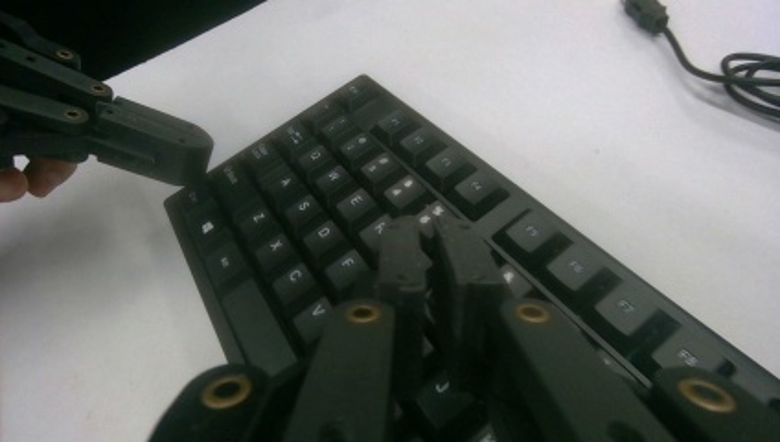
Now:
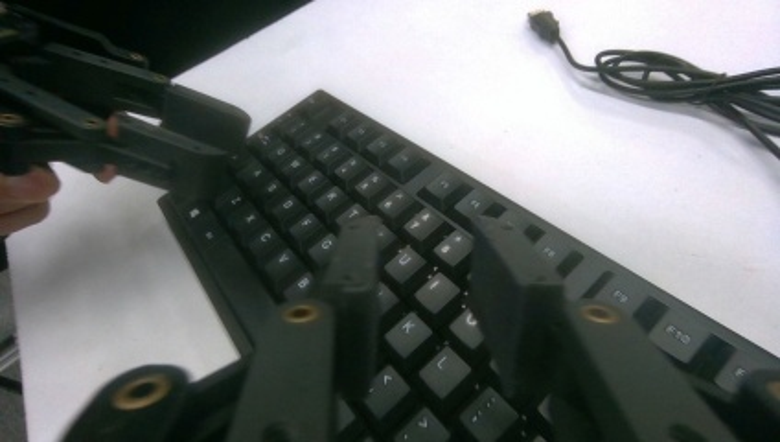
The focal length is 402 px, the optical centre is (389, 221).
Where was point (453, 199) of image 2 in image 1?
[542, 253]
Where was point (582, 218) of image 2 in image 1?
[706, 288]
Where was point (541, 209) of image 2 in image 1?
[649, 267]
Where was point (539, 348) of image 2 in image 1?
on the gripper
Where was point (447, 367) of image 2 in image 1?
out of view
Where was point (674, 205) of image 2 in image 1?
out of view
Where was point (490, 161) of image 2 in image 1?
[577, 190]
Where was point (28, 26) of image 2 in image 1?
moved
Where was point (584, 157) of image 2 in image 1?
[704, 199]
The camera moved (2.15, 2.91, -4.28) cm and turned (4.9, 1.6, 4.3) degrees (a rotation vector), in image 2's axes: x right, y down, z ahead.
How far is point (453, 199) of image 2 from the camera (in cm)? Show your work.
In image 1: (542, 253)
Lens distortion: small
Corrected for the turn = (542, 253) rotated by (-4.9, -1.6, -4.3) degrees = (534, 276)
Shift in x = 534 - 453 = 81 px
Pixels from centre = 534 - 389 = 145 px
Depth = (focal length * move right - pixels from centre * move ahead) / shift = (402 * 2.15 - 145 * (-4.28)) / 81 = (864.3 - (-620.6)) / 81 = 1484.9 / 81 = 18.3 cm
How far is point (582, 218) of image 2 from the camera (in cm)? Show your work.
In image 1: (706, 288)
Lens distortion: small
Corrected for the turn = (706, 288) rotated by (-4.9, -1.6, -4.3) degrees = (698, 298)
Shift in x = 698 - 582 = 116 px
Pixels from centre = 698 - 389 = 309 px
Depth = (focal length * move right - pixels from centre * move ahead) / shift = (402 * 2.15 - 309 * (-4.28)) / 116 = (864.3 - (-1322.52)) / 116 = 2186.82 / 116 = 18.9 cm
